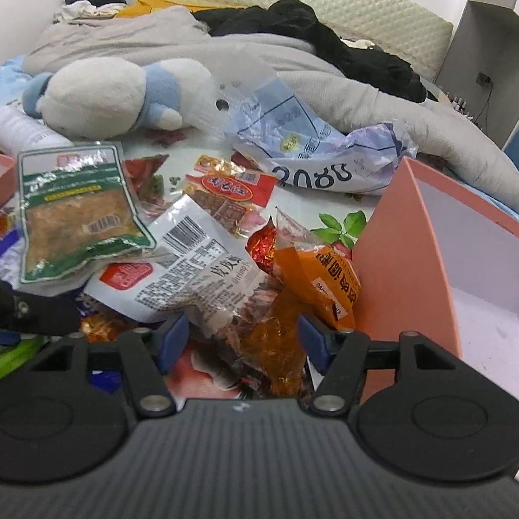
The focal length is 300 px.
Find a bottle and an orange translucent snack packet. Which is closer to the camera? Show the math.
Bottle: at (15, 132), depth ~ 24.8 cm
Orange translucent snack packet: at (310, 267), depth ~ 17.9 cm
Comparison: 17.9 < 24.8
Answer: orange translucent snack packet
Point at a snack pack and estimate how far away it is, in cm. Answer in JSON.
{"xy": [79, 215], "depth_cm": 20.0}
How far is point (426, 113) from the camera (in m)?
0.508
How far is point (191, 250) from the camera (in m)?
0.213
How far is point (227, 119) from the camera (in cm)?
35.9
